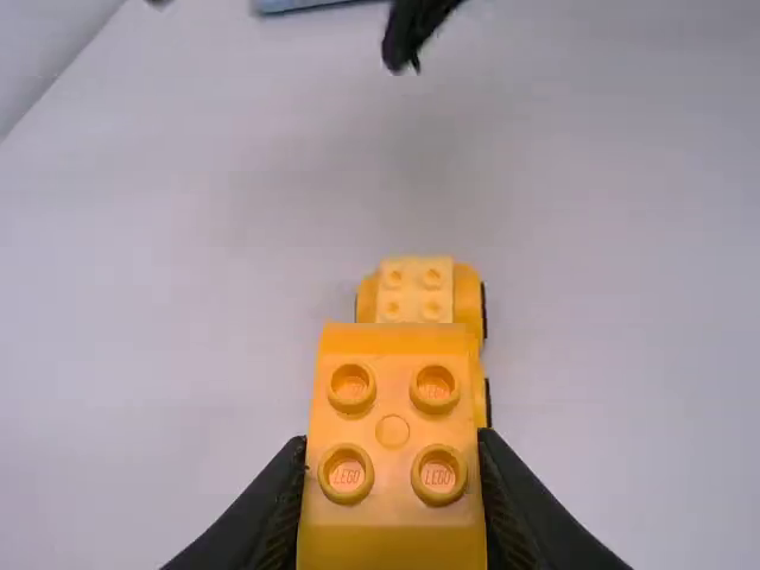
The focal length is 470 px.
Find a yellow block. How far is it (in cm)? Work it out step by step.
Pixel: (392, 487)
Endpoints: (308, 447), (476, 447)
Size in the image = 476 − 308 = 168 px
True size ≈ 3.1 cm
Depth = focal length × true size ÷ size in the image = 470 × 3.1 ÷ 168 = 8.7 cm
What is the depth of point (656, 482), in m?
0.18
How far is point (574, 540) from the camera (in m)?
0.06
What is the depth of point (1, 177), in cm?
38.4
